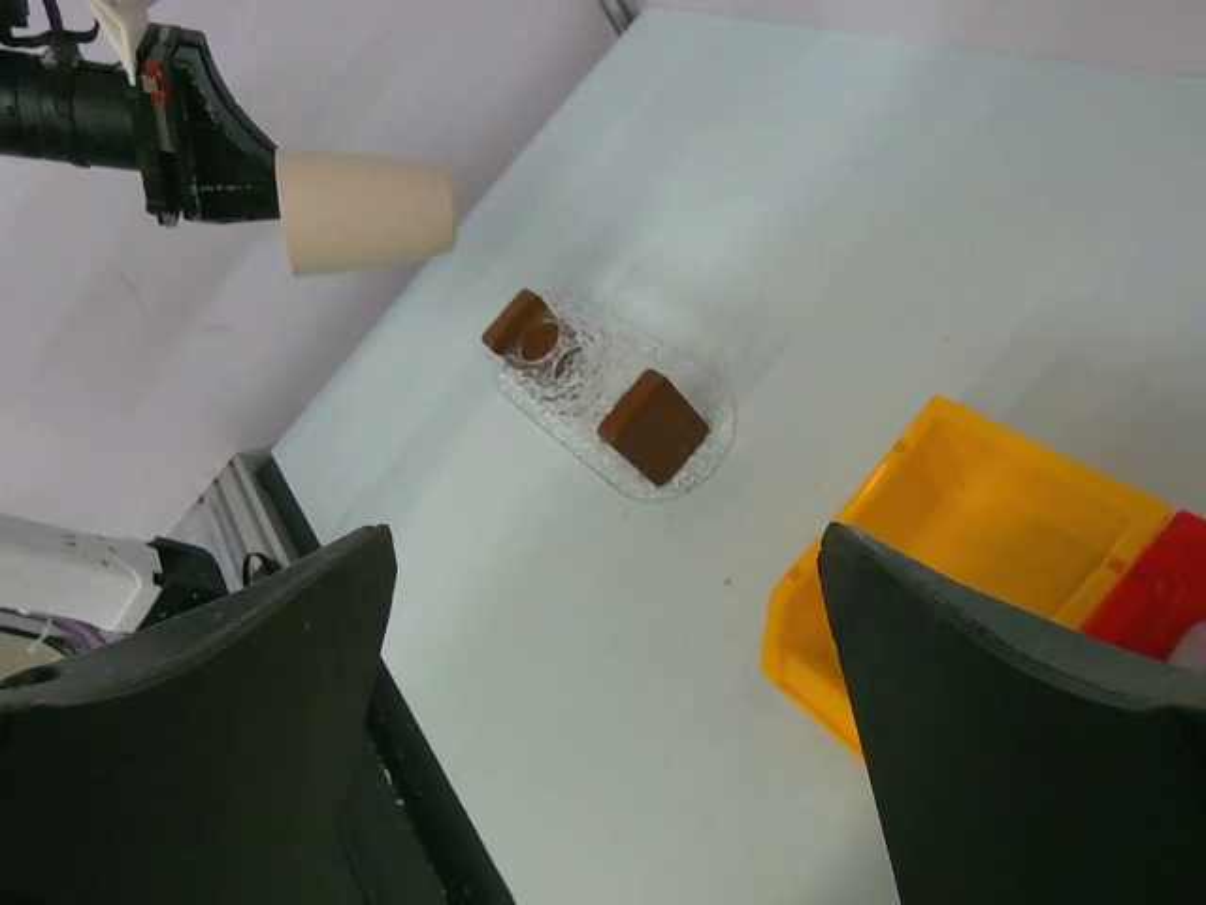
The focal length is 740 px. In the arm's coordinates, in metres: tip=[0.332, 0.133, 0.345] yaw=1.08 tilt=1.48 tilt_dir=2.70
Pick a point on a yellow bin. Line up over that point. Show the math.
Yellow bin: at (1020, 523)
Spot straight below the gripper: (910, 782)
Offset right in the picture ≈ 0.089 m
Offset up in the picture ≈ 0.127 m
Picture right, in the arm's axes = (cos(yaw), sin(yaw)) = (cos(1.08), sin(1.08)) = (0.471, 0.882)
Picture up, in the arm's axes = (-sin(yaw), cos(yaw)) = (-0.882, 0.471)
Move = offset right × picture right + offset up × picture up = 0.089 × (0.471, 0.882) + 0.127 × (-0.882, 0.471) = (-0.070, 0.138) m
Target = tip + move = (0.332, 0.133) + (-0.070, 0.138) = (0.262, 0.271) m
Length of the move = √((-0.070)² + 0.138²) = 0.155 m
Lined up before the move (within 0.02 m)? 0.155 ≥ 0.02, so no
